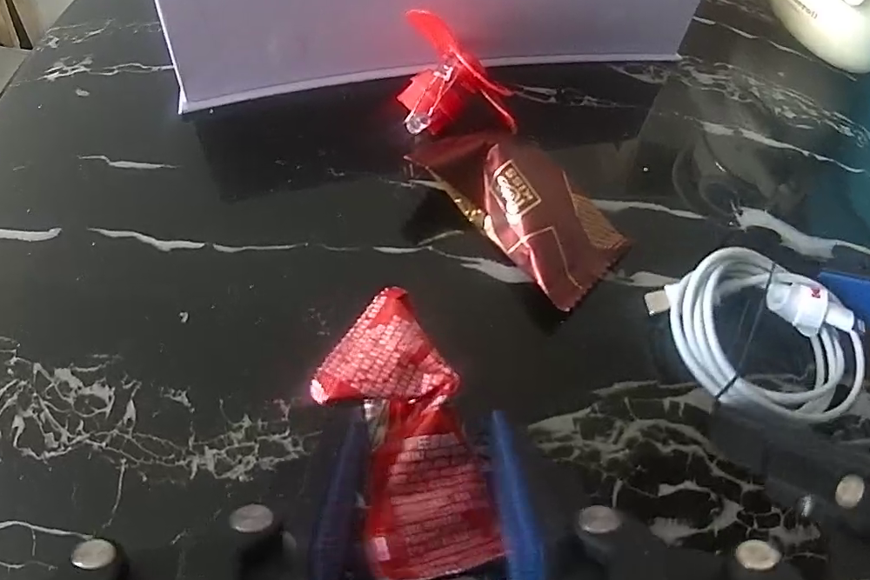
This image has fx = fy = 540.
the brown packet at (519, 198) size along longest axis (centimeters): 5.9
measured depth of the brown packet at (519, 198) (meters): 0.148
